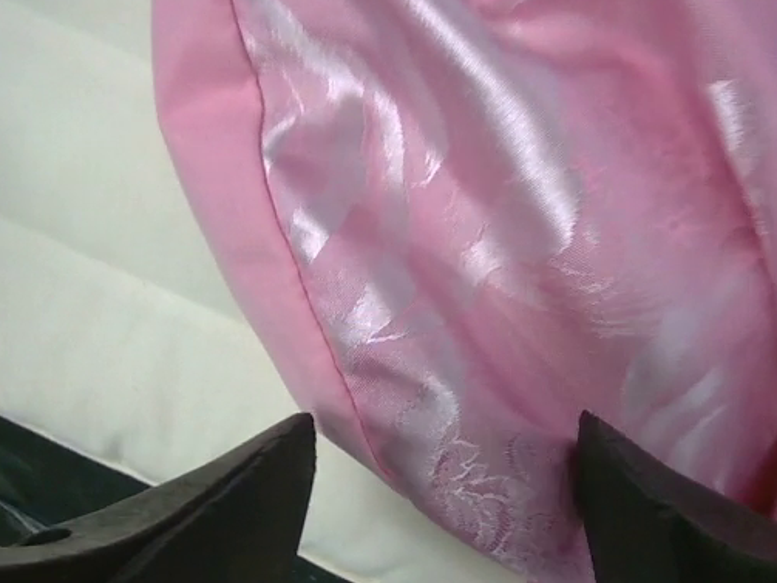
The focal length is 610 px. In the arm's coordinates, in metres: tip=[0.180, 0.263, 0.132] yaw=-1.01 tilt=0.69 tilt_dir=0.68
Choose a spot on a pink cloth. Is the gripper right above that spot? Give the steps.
Pink cloth: pixel (499, 211)
Spot straight below the gripper: (444, 427)
Gap right in the picture ≈ 0.013 m
Gap up in the picture ≈ 0.052 m
Picture right, in the arm's axes = (cos(yaw), sin(yaw)) = (cos(-1.01), sin(-1.01)) = (0.532, -0.847)
Picture up, in the arm's axes = (-sin(yaw), cos(yaw)) = (0.847, 0.532)
Move = gap right × picture right + gap up × picture up = 0.013 × (0.532, -0.847) + 0.052 × (0.847, 0.532) = (0.051, 0.017) m
Target = tip + move = (0.180, 0.263) + (0.051, 0.017) = (0.231, 0.280) m
Length of the move = √(0.051² + 0.017²) = 0.054 m
Lined up (within 0.02 m)? 0.054 ≥ 0.02, so no
